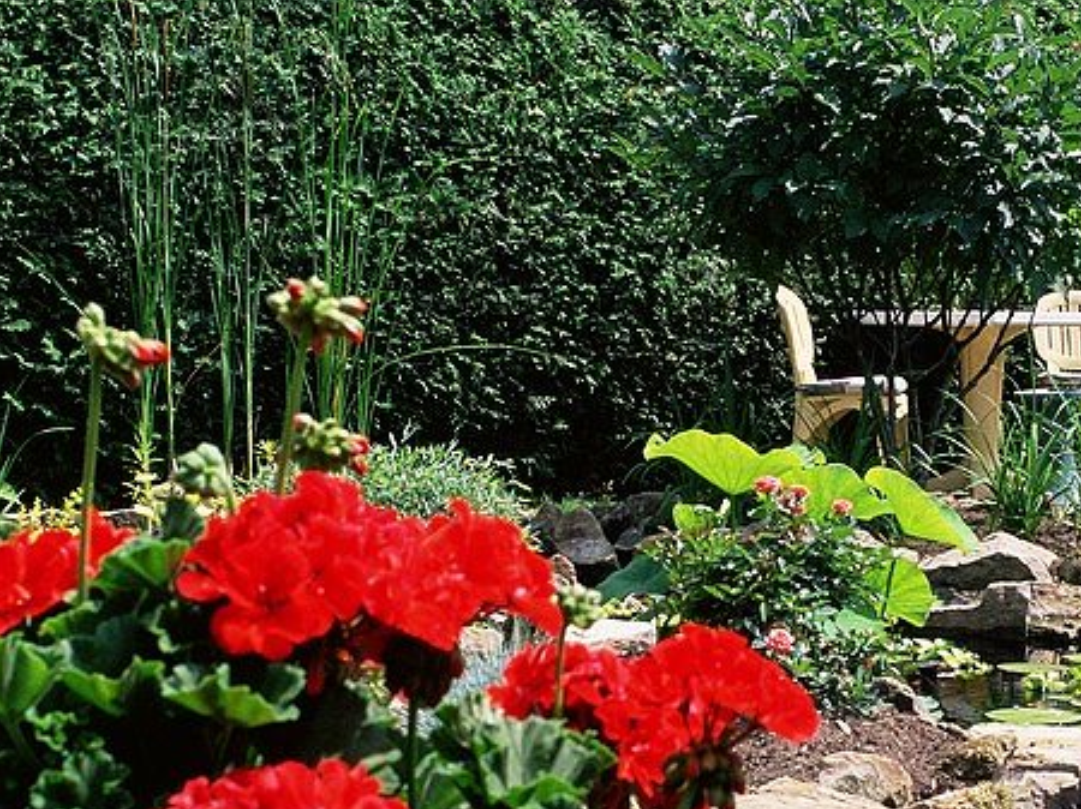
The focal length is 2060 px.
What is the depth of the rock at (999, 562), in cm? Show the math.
Endpoints: (925, 573), (1056, 554)
Real size ≈ 37.8 cm
Apparent size = √((1056 - 925)² + (573 - 554)²) = 132 px
Depth = focal length × real size / apparent size = 2060 × 37.8 / 132 = 589.9 cm
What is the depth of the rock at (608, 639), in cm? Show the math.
Endpoints: (567, 633), (658, 639)
Real size ≈ 20.4 cm
Apparent size = √((658 - 567)² + (639 - 633)²) = 91 px
Depth = focal length × real size / apparent size = 2060 × 20.4 / 91 = 461.8 cm
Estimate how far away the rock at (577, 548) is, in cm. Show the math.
Endpoints: (552, 506), (594, 583)
Real size ≈ 27.0 cm
Apparent size = √((594 - 552)² + (583 - 506)²) = 88 px
Depth = focal length × real size / apparent size = 2060 × 27.0 / 88 = 632.0 cm
